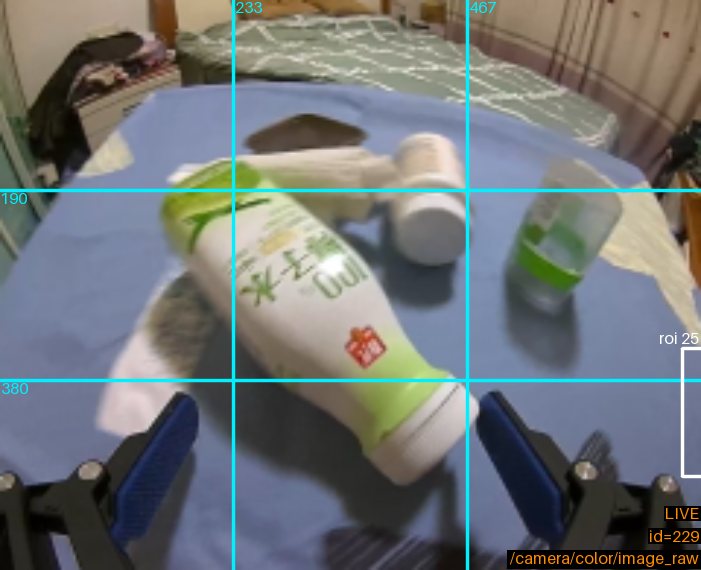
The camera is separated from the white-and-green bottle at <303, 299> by 10.4 cm.
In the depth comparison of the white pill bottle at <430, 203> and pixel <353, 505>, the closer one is pixel <353, 505>.
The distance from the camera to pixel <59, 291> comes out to 15.4 cm.
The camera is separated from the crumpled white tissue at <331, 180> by 15.3 cm.
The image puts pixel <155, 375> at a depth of 13.1 cm.
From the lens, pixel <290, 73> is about 98.3 cm away.
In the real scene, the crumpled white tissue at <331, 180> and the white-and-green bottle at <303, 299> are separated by 7.2 cm, point to point.
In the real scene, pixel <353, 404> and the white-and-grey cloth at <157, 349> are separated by 9.8 cm, point to point.
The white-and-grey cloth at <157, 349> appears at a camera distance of 13.9 cm.
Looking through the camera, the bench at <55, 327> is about 13.9 cm away.
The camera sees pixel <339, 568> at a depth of 9.0 cm.
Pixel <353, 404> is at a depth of 10.0 cm.
